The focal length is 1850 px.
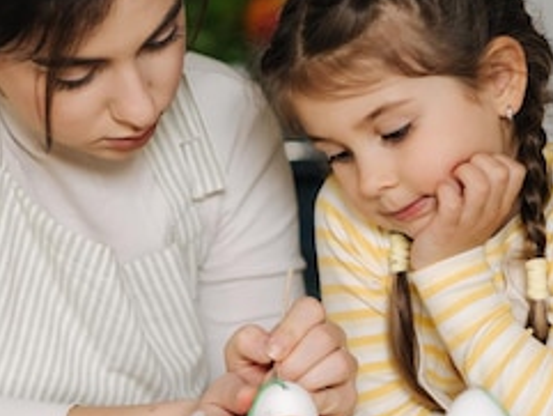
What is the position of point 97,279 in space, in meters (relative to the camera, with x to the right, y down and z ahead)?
(-0.16, 0.06, 1.63)

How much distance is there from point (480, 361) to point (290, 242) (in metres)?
0.33

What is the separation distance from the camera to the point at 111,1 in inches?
56.4

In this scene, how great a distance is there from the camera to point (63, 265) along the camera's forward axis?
5.32 feet

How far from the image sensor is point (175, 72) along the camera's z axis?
4.88 ft

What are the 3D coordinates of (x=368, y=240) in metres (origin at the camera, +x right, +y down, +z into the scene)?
(0.08, 0.03, 1.59)

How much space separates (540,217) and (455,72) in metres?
0.14

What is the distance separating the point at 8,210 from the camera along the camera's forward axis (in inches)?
62.9

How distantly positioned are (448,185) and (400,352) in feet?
0.53

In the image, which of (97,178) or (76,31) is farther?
(97,178)

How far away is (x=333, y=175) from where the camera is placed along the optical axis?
166 cm

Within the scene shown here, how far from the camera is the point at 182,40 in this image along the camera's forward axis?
4.91 ft

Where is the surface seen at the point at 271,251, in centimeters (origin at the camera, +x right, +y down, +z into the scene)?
(0, 4, 168)

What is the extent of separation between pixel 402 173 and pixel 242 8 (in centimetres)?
167

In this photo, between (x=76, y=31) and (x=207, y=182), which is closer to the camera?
(x=76, y=31)

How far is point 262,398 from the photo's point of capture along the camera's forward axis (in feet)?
4.07

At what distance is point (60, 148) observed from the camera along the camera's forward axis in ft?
5.49

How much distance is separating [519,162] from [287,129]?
228 millimetres

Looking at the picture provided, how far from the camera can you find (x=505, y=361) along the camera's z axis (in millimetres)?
1396

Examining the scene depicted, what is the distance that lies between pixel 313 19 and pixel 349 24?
0.13 ft
